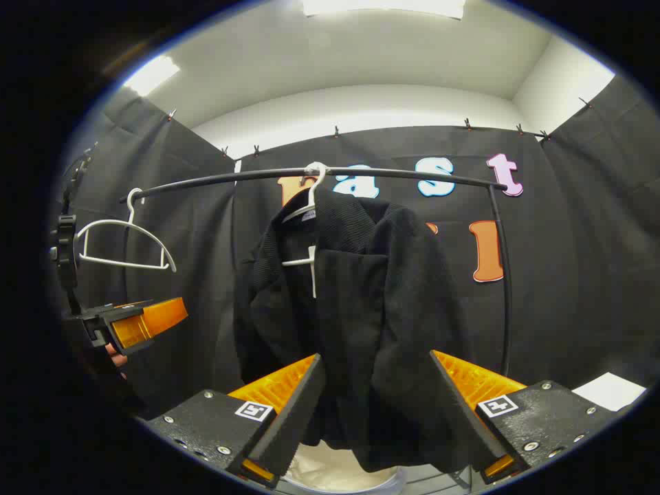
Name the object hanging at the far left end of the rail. An empty white hanger
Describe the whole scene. A black jacket hangs from a dark rail, with an empty hanger further along it. Black curtains surround the area, with colourful letters fixed to the one at the back. Gripper parts with orange fingers reach in from the edges of the view.
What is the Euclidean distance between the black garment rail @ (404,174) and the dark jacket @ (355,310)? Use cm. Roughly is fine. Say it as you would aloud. Thirty-three centimetres
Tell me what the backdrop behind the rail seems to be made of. It seems to be made of black fabric.
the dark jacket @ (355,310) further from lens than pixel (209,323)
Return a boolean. False
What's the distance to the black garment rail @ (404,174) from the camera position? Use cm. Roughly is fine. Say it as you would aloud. Forty-two centimetres
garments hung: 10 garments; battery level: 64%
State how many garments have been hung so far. 10 garments
